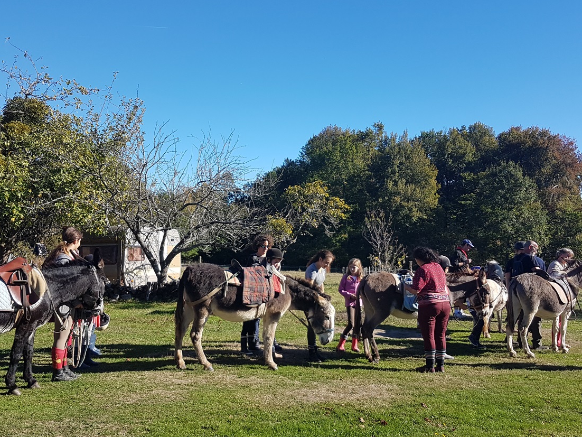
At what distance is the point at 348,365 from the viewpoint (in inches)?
311

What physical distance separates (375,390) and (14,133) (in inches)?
589

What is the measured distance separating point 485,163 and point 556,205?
10148 millimetres

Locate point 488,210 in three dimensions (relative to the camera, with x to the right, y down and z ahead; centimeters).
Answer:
(1134, -45, 2959)

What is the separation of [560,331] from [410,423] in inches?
226

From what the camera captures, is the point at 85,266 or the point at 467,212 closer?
the point at 85,266

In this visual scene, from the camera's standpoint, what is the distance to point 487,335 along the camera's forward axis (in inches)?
428

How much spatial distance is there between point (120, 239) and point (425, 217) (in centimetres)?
2430

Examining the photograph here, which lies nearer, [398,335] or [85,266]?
[85,266]

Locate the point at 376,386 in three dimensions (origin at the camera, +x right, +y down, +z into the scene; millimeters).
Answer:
(1120, 2213, 6691)

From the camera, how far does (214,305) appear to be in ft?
24.1

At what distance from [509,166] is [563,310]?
83.8 ft

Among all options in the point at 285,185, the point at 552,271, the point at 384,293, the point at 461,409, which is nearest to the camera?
the point at 461,409

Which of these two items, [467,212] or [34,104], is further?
[467,212]

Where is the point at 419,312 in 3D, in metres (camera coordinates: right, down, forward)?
(1.88, 1.38, 7.49)

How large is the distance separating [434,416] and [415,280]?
90.3 inches

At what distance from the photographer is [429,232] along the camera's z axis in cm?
3579

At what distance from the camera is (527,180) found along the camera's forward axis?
3104 centimetres

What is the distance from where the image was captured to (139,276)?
20.9 m

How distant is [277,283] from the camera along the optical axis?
7.69 metres

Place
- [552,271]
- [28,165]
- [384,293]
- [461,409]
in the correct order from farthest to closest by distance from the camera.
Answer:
[28,165] > [552,271] > [384,293] > [461,409]

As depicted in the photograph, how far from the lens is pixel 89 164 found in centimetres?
1548

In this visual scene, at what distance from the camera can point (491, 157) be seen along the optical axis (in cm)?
4497
